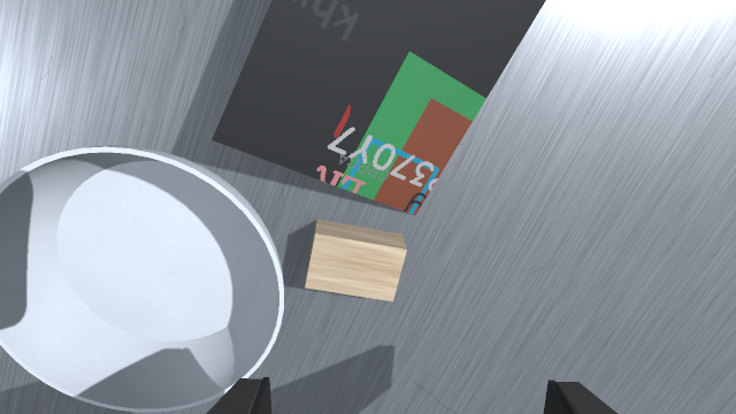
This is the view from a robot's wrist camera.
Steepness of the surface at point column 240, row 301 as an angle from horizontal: 0 deg
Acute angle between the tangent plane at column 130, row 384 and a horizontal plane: 73 deg
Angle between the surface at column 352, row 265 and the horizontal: 0 deg
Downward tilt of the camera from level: 70 deg
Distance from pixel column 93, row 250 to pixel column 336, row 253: 75 millimetres
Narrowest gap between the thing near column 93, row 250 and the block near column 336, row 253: 8 millimetres
